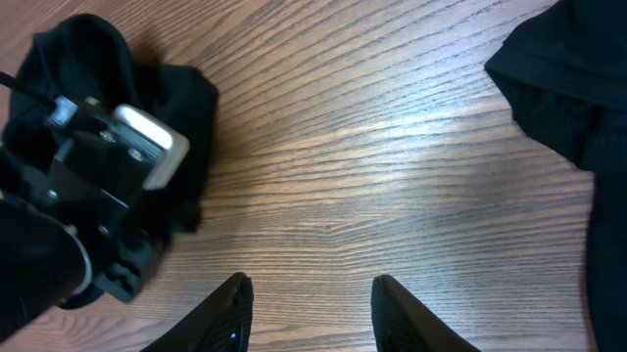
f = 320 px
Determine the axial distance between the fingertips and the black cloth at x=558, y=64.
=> About 10.5 cm along the axis.
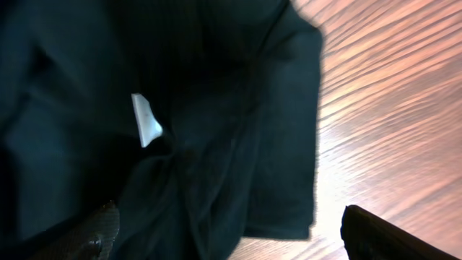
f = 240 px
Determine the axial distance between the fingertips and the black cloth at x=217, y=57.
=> About 9.2 cm along the axis.
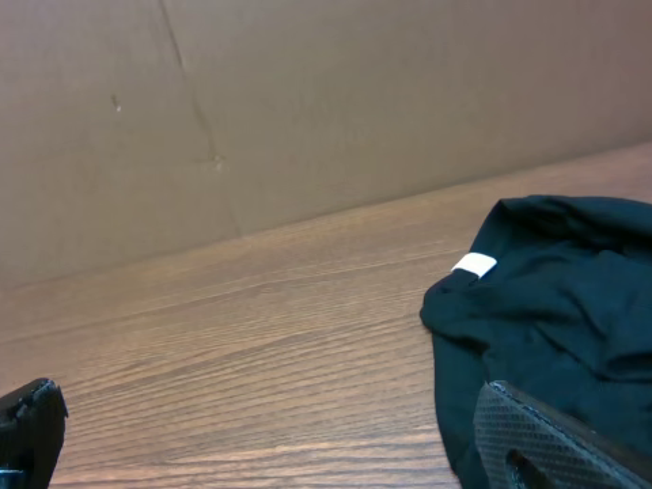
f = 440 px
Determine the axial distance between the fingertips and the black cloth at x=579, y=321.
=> About 17.1 cm along the axis.
